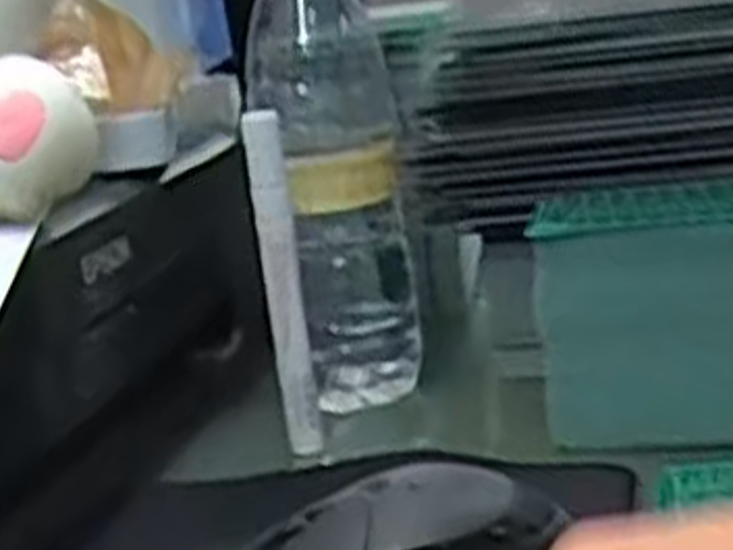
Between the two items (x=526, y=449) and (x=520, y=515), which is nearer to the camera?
(x=520, y=515)

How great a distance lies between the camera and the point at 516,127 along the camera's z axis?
2.146 ft

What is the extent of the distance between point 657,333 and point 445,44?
0.174 m

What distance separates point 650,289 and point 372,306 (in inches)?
5.86

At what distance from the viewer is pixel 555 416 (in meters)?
0.595

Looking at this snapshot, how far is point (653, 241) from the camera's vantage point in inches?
22.50

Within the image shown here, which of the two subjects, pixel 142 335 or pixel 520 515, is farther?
pixel 142 335

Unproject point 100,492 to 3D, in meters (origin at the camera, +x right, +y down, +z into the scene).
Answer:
(-0.103, 0.084, 0.581)

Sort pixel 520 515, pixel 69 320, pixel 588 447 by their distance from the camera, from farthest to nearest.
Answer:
pixel 69 320 → pixel 588 447 → pixel 520 515

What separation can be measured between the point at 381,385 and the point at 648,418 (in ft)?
0.545

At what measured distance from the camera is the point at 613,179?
0.652 metres

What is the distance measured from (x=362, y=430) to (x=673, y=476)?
0.206m

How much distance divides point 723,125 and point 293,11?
0.200m

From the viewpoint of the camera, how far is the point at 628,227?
58.1cm

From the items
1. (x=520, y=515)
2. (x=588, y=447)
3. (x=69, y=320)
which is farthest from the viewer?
(x=69, y=320)

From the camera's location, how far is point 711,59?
62.3 centimetres

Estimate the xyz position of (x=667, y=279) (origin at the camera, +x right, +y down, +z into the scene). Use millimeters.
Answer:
(117, 2, 569)

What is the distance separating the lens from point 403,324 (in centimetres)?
70.4

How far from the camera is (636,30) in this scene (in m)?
0.622

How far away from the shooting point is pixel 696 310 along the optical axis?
570 millimetres

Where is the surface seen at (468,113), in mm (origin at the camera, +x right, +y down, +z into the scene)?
(45, -72, 654)

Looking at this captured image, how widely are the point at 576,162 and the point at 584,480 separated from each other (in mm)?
161
